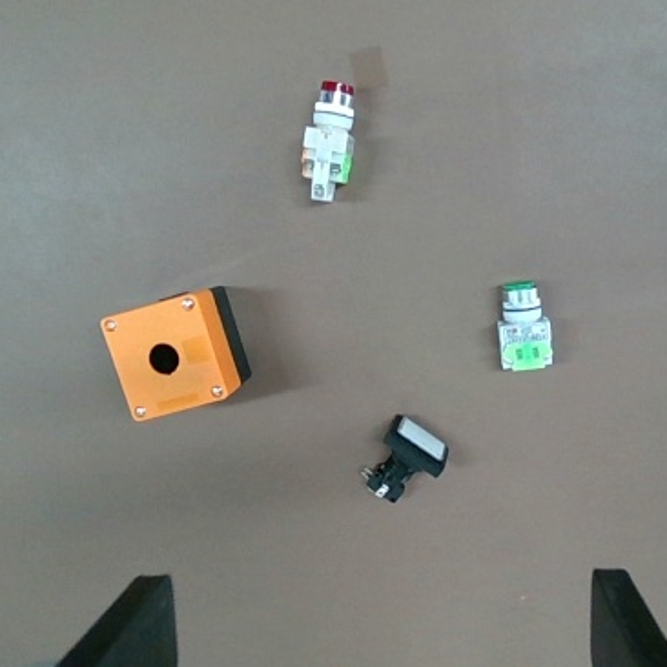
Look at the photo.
For this image, determine the depth of the orange box seen at (177, 350). No need to be exact.
49 cm
is the orange box seen at (177, 350) thinner than 3.6 cm across
True or false?
False
